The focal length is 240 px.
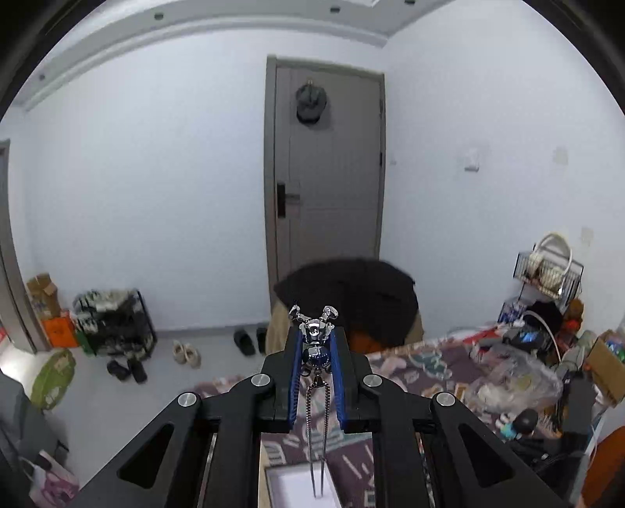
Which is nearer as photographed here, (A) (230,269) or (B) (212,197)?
(B) (212,197)

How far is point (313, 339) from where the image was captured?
0.116m

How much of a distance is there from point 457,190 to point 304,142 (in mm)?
999

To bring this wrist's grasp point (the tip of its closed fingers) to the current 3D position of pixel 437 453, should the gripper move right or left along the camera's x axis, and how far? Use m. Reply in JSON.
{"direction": "right", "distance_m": 0.034}

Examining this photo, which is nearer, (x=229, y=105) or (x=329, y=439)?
(x=329, y=439)

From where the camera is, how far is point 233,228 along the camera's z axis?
60.53 inches

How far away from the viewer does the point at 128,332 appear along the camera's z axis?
1.324m

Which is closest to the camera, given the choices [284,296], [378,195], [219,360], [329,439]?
[329,439]

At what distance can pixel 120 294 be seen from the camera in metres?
1.321

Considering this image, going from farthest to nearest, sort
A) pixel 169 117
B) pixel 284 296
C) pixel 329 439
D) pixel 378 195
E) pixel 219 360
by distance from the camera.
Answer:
pixel 378 195, pixel 219 360, pixel 169 117, pixel 284 296, pixel 329 439

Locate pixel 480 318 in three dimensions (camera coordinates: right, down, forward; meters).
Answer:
(0.811, 0.226, 0.958)

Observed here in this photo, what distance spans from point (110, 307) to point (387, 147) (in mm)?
2310

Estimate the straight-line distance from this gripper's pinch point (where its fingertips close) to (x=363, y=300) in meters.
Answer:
0.662

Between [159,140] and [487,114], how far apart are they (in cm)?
185.5

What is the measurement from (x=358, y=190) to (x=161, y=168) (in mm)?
1401

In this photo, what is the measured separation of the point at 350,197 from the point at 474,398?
1.530 meters

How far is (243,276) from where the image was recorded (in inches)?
66.38

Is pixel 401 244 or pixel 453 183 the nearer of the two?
pixel 453 183

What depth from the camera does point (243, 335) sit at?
170.5cm

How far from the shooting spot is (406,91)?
1.187 metres

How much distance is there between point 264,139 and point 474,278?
1.465m

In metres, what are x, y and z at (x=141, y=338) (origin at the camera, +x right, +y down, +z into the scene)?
(-1.297, 0.501, 1.406)

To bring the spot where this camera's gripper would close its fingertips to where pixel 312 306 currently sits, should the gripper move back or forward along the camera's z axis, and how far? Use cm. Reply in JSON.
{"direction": "forward", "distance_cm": 57.3}

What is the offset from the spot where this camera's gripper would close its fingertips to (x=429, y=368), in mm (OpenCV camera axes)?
(302, 220, 418)

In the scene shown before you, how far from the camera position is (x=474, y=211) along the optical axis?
94.5 centimetres

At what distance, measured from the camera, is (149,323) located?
1557mm

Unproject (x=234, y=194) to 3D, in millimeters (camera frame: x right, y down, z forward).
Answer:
(-523, -508, 1454)
